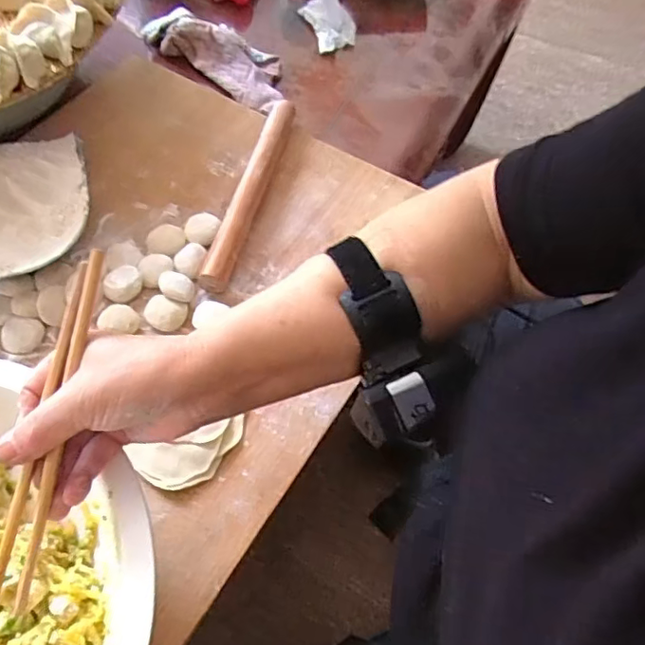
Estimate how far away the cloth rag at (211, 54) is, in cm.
74.5
